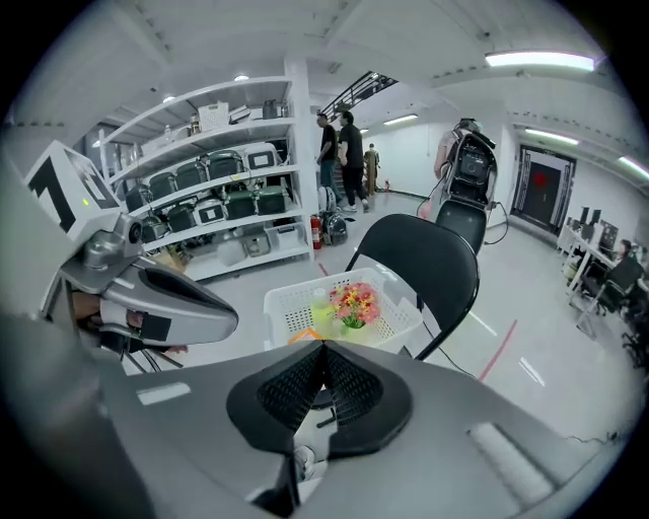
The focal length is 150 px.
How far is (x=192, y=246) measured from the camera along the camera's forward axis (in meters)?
1.806

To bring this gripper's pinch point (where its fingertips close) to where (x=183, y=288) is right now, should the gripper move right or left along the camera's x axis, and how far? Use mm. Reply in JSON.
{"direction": "left", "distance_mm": 110}

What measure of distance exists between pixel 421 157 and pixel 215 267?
5.157 metres

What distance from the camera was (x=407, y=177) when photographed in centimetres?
392.1

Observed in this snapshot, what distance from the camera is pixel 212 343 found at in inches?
35.59

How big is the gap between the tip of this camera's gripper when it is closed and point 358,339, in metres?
0.435

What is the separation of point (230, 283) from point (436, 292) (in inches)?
68.80

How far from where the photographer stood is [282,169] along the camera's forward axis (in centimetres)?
117.5

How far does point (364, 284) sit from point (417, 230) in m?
0.227

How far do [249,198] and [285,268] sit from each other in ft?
2.656

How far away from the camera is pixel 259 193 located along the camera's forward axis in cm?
122.1

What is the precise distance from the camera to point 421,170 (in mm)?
3435

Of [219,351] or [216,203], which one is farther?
[216,203]

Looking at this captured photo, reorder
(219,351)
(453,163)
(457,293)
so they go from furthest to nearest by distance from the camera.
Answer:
(219,351), (453,163), (457,293)

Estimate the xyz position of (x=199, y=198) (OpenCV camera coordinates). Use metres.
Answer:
(-1.247, -0.660, 1.195)

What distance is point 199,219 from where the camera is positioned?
120.8 centimetres

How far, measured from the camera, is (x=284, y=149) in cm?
154.7

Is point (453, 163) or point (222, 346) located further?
point (222, 346)

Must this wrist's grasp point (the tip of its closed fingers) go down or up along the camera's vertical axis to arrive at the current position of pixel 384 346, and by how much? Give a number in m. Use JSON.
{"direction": "down", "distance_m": 0.110}

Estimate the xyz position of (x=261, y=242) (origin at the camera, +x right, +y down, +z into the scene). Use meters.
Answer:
(-0.651, -0.223, 1.484)

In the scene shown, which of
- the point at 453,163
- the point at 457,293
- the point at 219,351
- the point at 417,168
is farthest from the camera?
the point at 417,168

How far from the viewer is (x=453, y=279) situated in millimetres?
278

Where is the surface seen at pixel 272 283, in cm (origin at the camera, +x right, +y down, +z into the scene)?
(-52.5, 18.6, 147.0)

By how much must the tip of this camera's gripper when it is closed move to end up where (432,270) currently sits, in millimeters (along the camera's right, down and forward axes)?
(271, -39, 226)

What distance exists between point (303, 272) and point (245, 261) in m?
0.636

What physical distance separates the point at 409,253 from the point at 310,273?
1230 millimetres
